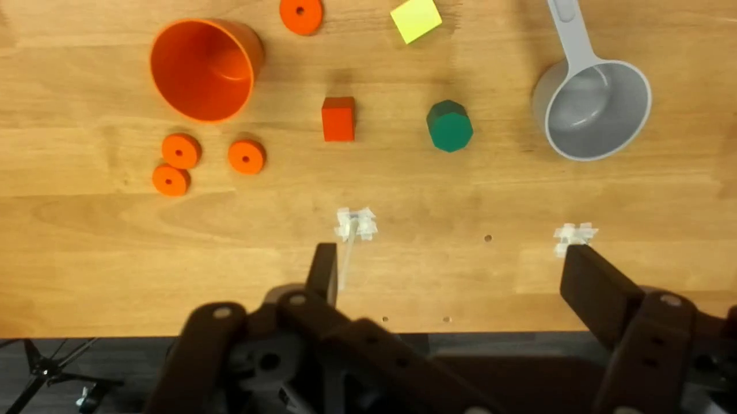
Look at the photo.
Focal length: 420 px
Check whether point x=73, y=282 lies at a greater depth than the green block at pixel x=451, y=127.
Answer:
Yes
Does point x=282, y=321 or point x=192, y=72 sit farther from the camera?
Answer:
Point x=192, y=72
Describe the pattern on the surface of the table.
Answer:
The tabletop has a light brown wood grain running across it.
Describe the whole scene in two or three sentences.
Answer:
A wooden tabletop holds an orange cup, several orange discs with center holes, a gray scoop with a handle, and red, green and yellow blocks. Two patches of white tape are stuck to the table. Dark gripper parts reach in from the bottom of the view, with a dark floor visible beyond the table's edge.
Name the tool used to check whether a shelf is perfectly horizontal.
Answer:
A spirit level
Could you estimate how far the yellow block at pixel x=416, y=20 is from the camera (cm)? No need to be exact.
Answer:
35 centimetres
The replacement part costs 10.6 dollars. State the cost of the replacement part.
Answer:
The replacement part costs 10.6 dollars.
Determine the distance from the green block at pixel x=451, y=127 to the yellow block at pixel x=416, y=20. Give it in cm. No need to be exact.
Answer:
10 centimetres
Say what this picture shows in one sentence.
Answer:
The picture shows a robot gripper's view of a wooden table with an orange cup, a gray scoop, orange discs and a few colored blocks on it.
